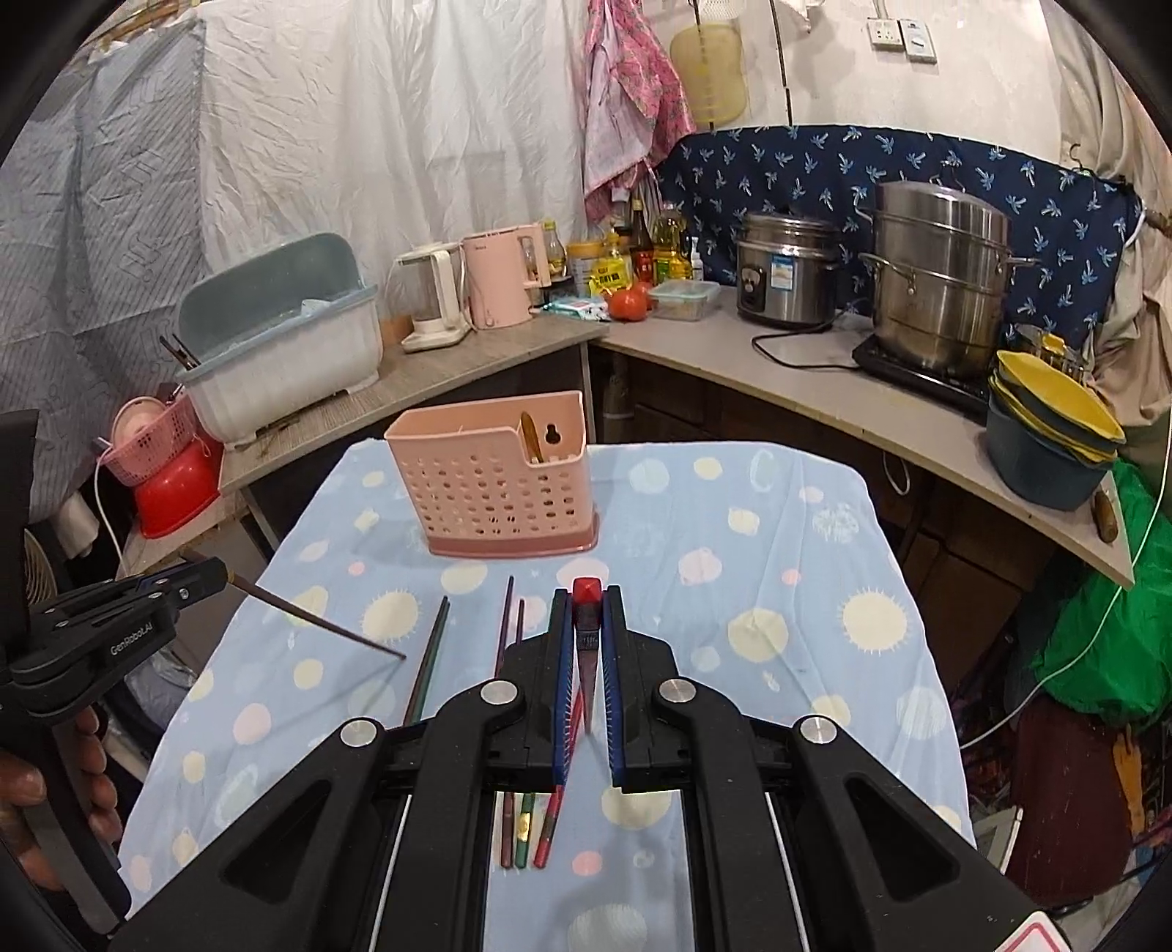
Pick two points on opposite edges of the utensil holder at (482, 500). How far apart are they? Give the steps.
Physical size ≈ 16.0 cm
Edges: (482, 401), (501, 557)
Size in pixels = √((501 - 482)² + (557 - 401)²) = 157 px
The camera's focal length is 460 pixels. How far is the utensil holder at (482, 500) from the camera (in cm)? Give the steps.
Distance = focal length × physical size / size in pixels = 460 × 16.0 / 157 = 46.9 cm
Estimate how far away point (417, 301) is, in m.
0.97
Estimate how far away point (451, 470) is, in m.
0.41
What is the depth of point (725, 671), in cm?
32.1
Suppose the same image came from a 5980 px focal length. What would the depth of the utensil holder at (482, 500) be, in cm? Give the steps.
Distance = focal length × physical size / size in pixels = 5980 × 16.0 / 157 = 609.4 cm
